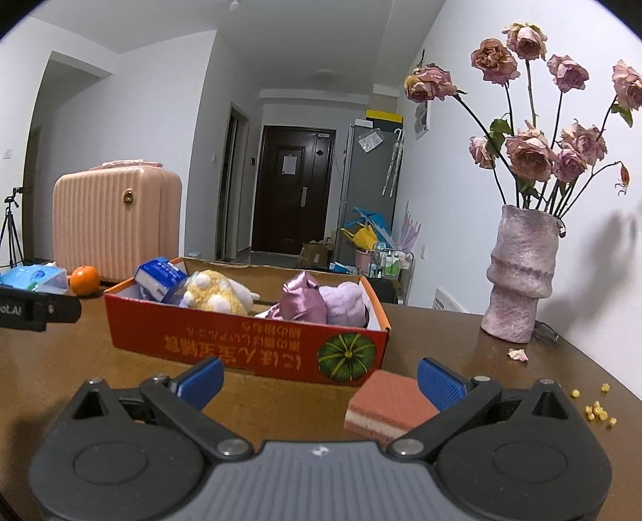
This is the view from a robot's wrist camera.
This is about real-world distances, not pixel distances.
How far from point (x=303, y=299) is point (x=243, y=352)?
3.5 inches
Give the depth of point (x=303, y=299) relative to the camera.
13.0 inches
Does point (x=91, y=385) or point (x=482, y=226) sit farther from the camera?
point (x=482, y=226)
If I drew a straight line from point (x=373, y=196) to point (x=91, y=385), how long would it be?
120.8 inches
Depth order question: does point (x=243, y=352) come after point (x=373, y=196) going away from the camera?
nope
Need to know if point (x=338, y=86) is further from the camera than point (x=347, y=152).
yep
Q: distance between point (x=347, y=152) and point (x=338, y=86)?
68.7 inches
